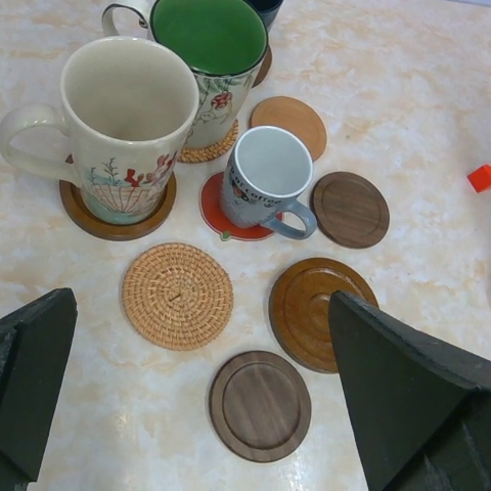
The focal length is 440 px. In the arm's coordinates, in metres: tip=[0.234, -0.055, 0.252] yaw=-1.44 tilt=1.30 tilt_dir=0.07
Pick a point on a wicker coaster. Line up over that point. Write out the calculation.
Wicker coaster: at (177, 286)
Spot straight below the gripper: (140, 387)
Gap right in the picture ≈ 0.027 m
Gap up in the picture ≈ 0.086 m
Picture right, in the arm's axes = (cos(yaw), sin(yaw)) = (cos(-1.44), sin(-1.44)) = (0.130, -0.991)
Picture up, in the arm's axes = (-sin(yaw), cos(yaw)) = (0.991, 0.130)
Move = gap right × picture right + gap up × picture up = 0.027 × (0.130, -0.991) + 0.086 × (0.991, 0.130) = (0.089, -0.016) m
Goal = tip + move = (0.234, -0.055) + (0.089, -0.016) = (0.323, -0.071) m
Distance to move = √(0.089² + (-0.016)²) = 0.090 m
Already lined up (within 0.02 m)? 0.090 ≥ 0.02, so no
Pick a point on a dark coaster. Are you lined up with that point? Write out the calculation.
Dark coaster: at (349, 205)
Spot straight below the gripper: (140, 387)
Gap right in the picture ≈ 0.209 m
Gap up in the picture ≈ 0.189 m
Picture right, in the arm's axes = (cos(yaw), sin(yaw)) = (cos(-1.44), sin(-1.44)) = (0.130, -0.991)
Picture up, in the arm's axes = (-sin(yaw), cos(yaw)) = (0.991, 0.130)
Move = gap right × picture right + gap up × picture up = 0.209 × (0.130, -0.991) + 0.189 × (0.991, 0.130) = (0.214, -0.183) m
Goal = tip + move = (0.234, -0.055) + (0.214, -0.183) = (0.448, -0.238) m
Distance to move = √(0.214² + (-0.183)²) = 0.282 m
Lined up (within 0.02 m)? 0.282 ≥ 0.02, so no
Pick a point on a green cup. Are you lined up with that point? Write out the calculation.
Green cup: at (211, 31)
Spot straight below the gripper: (140, 387)
Gap right in the picture ≈ 0.039 m
Gap up in the picture ≈ 0.303 m
Picture right, in the arm's axes = (cos(yaw), sin(yaw)) = (cos(-1.44), sin(-1.44)) = (0.130, -0.991)
Picture up, in the arm's axes = (-sin(yaw), cos(yaw)) = (0.991, 0.130)
Move = gap right × picture right + gap up × picture up = 0.039 × (0.130, -0.991) + 0.303 × (0.991, 0.130) = (0.305, 0.001) m
Goal = tip + move = (0.234, -0.055) + (0.305, 0.001) = (0.539, -0.054) m
Distance to move = √(0.305² + 0.001²) = 0.305 m
Lined up (within 0.02 m)? 0.305 ≥ 0.02, so no
